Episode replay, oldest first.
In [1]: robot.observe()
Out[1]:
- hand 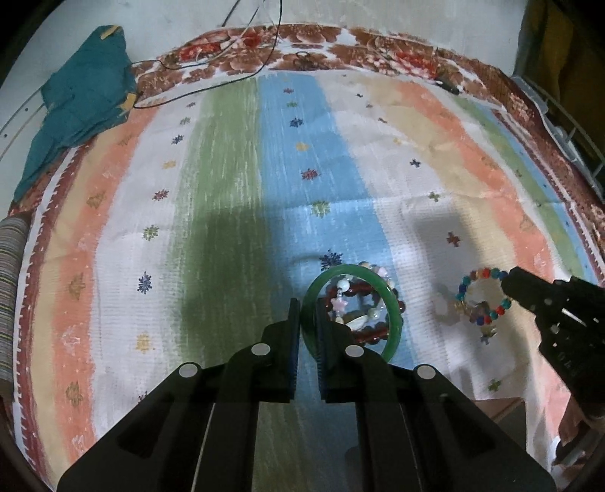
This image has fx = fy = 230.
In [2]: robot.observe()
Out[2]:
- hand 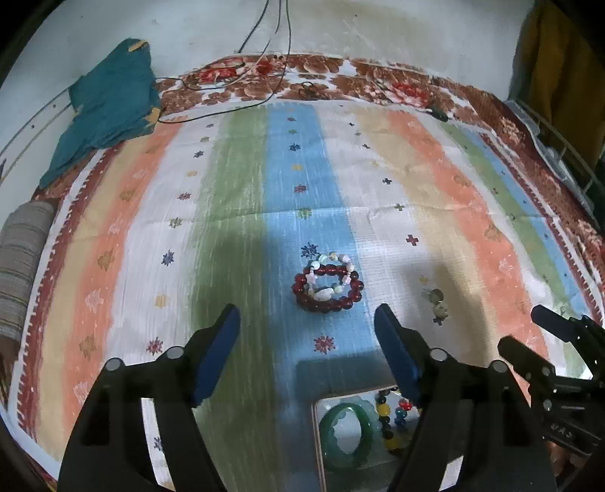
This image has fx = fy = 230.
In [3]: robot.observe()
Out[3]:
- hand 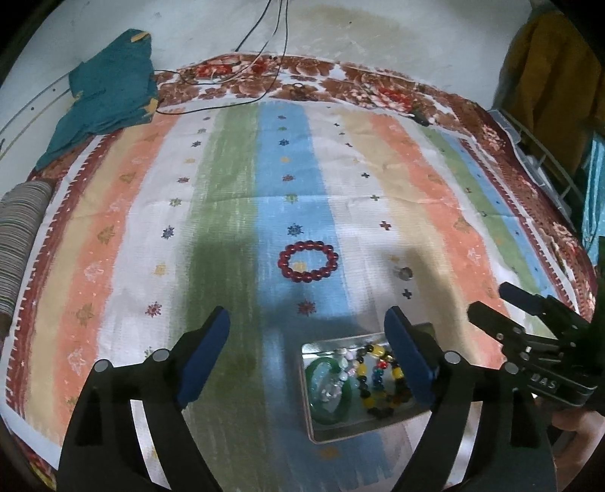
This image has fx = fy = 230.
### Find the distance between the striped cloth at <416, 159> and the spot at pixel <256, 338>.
approximately 21.0 inches

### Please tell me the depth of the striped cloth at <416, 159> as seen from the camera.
approximately 19.9 inches

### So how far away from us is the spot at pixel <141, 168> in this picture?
approximately 14.3 inches

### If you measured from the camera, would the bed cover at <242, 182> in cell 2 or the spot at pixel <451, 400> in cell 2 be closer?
the spot at pixel <451, 400> in cell 2

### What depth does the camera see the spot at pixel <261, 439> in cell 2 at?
approximately 6.5 inches

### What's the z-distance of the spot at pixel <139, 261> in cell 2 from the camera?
approximately 10.4 inches

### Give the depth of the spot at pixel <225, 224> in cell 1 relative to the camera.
approximately 9.1 inches

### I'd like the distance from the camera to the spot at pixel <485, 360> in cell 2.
approximately 8.2 inches

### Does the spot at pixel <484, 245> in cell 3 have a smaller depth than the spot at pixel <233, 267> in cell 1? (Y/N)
N

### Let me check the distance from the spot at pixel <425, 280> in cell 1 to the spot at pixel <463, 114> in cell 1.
approximately 19.4 inches

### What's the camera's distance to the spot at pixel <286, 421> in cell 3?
approximately 7.5 inches

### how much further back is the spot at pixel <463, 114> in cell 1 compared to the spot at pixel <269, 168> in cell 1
approximately 5.2 inches

